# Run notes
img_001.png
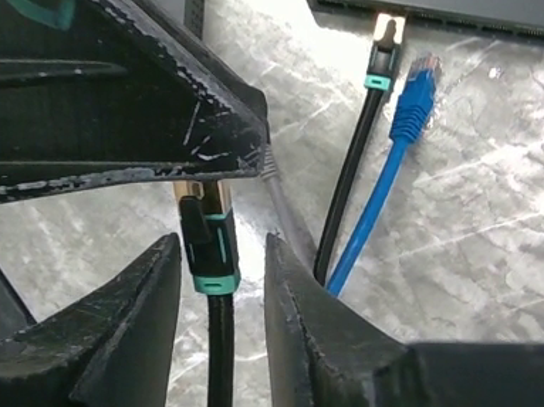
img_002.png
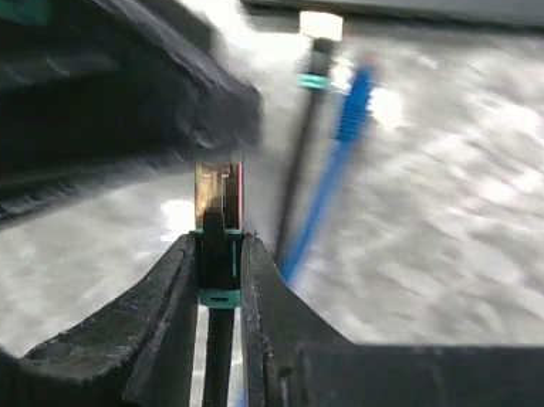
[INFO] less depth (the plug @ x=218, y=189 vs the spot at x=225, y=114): the spot at x=225, y=114
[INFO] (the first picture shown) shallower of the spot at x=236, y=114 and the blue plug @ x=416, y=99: the spot at x=236, y=114
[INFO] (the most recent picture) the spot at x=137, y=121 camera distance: 10.2 cm
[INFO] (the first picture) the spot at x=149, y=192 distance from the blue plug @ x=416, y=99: 13.9 cm
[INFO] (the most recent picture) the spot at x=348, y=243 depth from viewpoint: 25.4 cm
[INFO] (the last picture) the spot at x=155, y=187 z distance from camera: 27.3 cm
